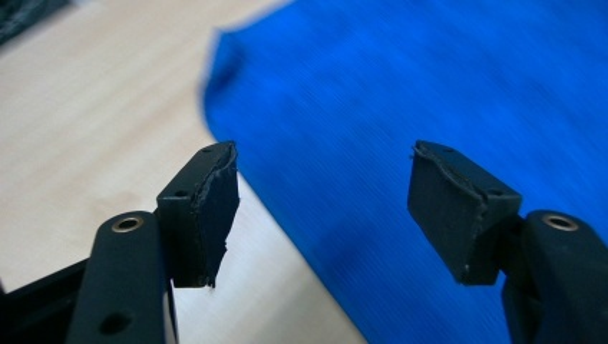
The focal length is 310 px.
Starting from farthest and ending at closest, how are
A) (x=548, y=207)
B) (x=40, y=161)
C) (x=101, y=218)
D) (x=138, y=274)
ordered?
(x=40, y=161) > (x=101, y=218) > (x=548, y=207) > (x=138, y=274)

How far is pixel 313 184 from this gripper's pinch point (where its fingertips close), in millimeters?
47

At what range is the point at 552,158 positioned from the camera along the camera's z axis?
0.491 ft

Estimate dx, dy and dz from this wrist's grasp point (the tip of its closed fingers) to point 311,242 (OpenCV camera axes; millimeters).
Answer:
(-6, 31, 35)

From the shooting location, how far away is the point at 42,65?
22.1 cm

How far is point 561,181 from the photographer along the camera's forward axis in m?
0.146

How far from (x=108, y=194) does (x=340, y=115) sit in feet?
0.446

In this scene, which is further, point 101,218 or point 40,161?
point 40,161

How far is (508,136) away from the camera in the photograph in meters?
0.156

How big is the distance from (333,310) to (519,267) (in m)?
0.085

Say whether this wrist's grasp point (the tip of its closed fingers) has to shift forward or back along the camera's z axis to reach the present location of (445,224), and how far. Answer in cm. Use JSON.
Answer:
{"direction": "back", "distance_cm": 2.6}

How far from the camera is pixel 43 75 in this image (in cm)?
21.7

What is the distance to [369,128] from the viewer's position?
0.553 ft

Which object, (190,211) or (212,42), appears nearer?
(190,211)

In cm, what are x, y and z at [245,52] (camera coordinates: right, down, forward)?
(-3.8, -7.9, 20.3)

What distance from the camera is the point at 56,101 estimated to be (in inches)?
8.08

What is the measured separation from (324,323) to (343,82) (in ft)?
0.423

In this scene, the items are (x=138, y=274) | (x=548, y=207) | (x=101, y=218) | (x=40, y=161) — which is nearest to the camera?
(x=138, y=274)

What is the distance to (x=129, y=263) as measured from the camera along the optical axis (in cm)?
6.1

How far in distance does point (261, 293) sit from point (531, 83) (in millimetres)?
177

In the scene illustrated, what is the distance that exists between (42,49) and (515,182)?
0.320 m

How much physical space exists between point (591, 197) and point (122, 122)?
0.829ft

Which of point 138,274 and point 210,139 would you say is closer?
point 138,274

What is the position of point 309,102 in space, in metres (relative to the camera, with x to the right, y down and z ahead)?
(0.003, -0.040, 0.180)

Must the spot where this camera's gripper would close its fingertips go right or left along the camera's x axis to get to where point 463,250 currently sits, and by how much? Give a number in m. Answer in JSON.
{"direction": "right", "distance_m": 0.030}

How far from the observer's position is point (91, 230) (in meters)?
0.163

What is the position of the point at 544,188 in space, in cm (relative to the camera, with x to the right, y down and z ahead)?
(11.3, 0.8, 14.6)
